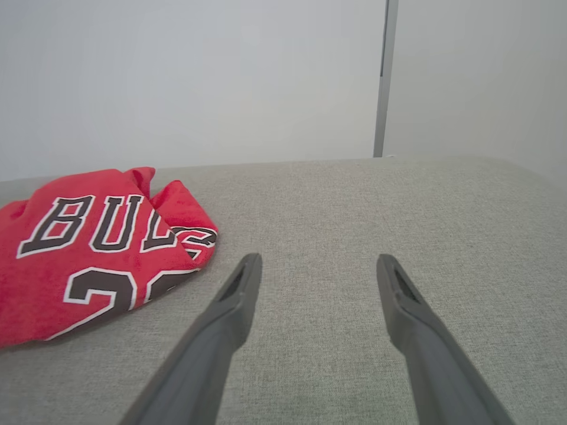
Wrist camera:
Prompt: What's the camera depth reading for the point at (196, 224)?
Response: Roughly 270mm

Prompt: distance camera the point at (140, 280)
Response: Roughly 218mm

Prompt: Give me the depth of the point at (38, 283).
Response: Roughly 197mm

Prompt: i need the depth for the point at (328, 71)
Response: Roughly 581mm

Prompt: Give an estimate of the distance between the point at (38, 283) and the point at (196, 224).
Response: Roughly 113mm

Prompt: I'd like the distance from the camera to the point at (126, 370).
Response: Roughly 189mm

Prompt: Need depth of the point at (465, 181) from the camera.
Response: Roughly 355mm

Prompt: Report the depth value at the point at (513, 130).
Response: Roughly 624mm

